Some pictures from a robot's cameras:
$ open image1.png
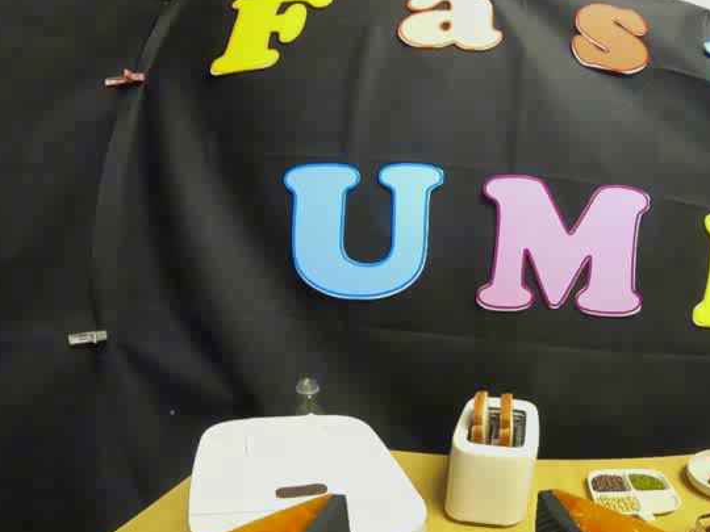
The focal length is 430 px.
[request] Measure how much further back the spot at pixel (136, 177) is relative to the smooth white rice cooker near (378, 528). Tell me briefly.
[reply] About 636 millimetres further away.
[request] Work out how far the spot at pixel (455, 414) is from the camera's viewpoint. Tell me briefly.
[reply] 773 millimetres or so.
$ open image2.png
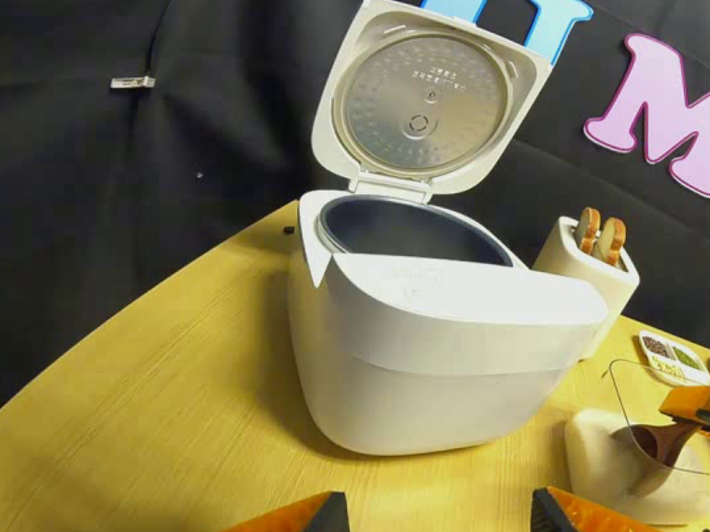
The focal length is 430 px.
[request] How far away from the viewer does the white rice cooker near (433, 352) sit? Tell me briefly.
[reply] Roughly 245 millimetres.
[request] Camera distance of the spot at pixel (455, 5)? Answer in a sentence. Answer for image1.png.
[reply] It's 799 millimetres away.
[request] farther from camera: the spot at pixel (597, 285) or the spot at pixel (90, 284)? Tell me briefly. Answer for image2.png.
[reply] the spot at pixel (90, 284)
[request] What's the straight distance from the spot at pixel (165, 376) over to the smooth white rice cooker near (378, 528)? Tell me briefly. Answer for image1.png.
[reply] Somewhere around 773 millimetres.
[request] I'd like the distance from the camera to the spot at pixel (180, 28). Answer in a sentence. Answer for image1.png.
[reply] The spot at pixel (180, 28) sits about 945 millimetres away.
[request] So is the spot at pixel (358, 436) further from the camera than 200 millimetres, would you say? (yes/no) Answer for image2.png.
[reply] yes
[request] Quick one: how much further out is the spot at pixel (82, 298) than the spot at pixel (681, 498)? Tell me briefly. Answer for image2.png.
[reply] 527 millimetres behind.
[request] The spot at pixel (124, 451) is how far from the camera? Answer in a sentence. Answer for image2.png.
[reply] The camera is 274 millimetres from the spot at pixel (124, 451).
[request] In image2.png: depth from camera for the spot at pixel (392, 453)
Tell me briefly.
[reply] Maybe 306 millimetres.
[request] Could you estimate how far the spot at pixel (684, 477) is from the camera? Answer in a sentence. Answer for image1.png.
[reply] I'd estimate 509 millimetres.
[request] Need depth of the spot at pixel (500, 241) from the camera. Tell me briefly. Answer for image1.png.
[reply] Depth: 771 millimetres.
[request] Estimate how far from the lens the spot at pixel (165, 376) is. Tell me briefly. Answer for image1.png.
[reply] Roughly 901 millimetres.
